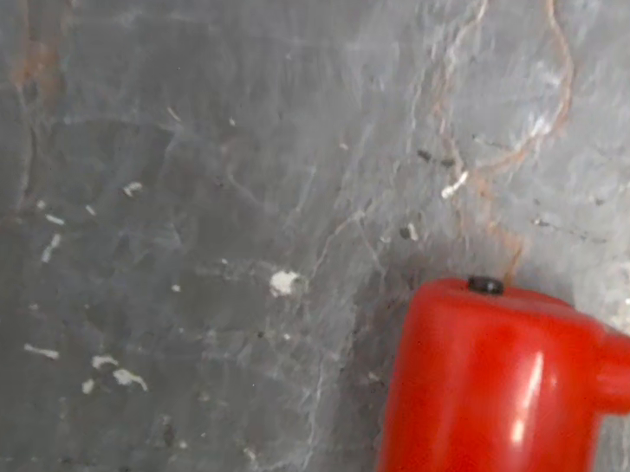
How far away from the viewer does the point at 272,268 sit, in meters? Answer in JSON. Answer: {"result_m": 0.124}
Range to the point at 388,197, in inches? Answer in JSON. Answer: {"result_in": 4.6}
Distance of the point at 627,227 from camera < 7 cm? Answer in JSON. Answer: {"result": false}
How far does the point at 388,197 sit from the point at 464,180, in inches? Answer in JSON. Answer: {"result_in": 0.6}
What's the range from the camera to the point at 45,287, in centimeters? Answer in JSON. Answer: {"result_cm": 13.7}
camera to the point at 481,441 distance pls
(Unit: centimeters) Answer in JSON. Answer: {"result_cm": 8.3}
